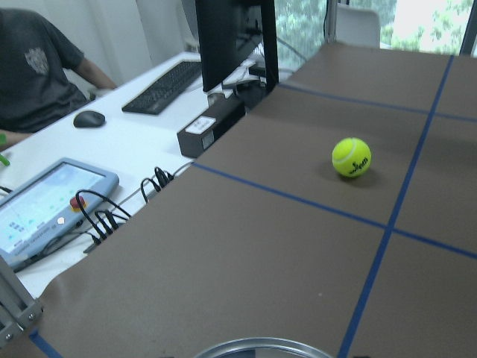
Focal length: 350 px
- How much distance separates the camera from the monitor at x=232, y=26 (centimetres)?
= 95.3
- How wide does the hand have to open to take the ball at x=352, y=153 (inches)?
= 2.6
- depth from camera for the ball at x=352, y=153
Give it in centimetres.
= 61.0
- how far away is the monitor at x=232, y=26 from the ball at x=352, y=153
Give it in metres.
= 0.553
